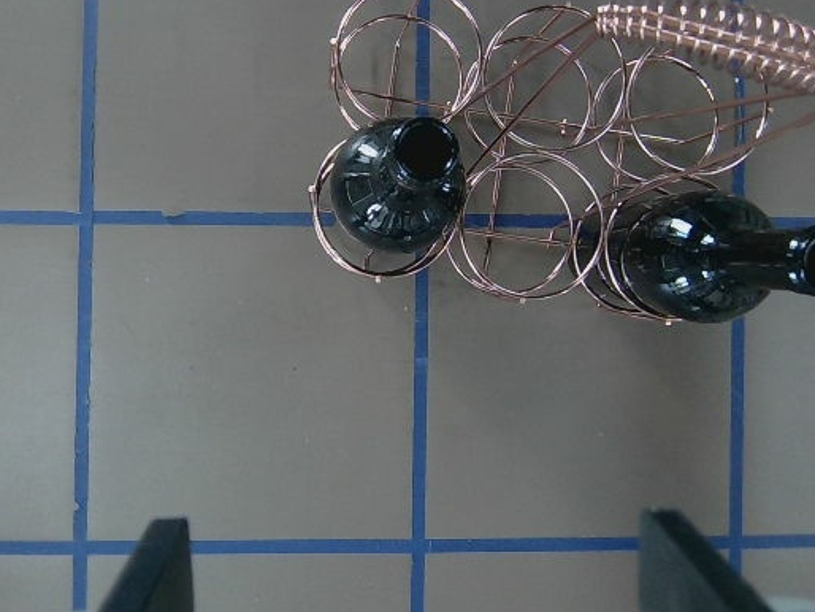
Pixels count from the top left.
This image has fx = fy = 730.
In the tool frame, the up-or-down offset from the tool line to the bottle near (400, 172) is 81 millimetres up.
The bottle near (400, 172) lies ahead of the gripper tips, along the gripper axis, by 134 millimetres.
